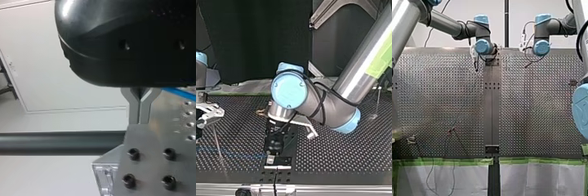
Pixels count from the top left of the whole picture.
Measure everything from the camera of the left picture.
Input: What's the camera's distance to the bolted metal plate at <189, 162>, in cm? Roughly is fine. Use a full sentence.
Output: From the viewpoint of this photo, the bolted metal plate at <189, 162> is 19 centimeters away.
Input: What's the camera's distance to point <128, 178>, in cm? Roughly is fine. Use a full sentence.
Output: From the viewpoint of this photo, point <128, 178> is 19 centimeters away.
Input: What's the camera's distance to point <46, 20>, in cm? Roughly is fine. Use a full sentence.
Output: From the viewpoint of this photo, point <46, 20> is 138 centimeters away.
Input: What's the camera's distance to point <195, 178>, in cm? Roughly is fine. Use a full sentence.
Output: From the viewpoint of this photo, point <195, 178> is 18 centimeters away.
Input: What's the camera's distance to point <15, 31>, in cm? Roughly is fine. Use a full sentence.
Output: From the viewpoint of this photo, point <15, 31> is 146 centimeters away.
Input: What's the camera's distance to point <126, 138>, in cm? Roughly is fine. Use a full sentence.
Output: From the viewpoint of this photo, point <126, 138> is 24 centimeters away.
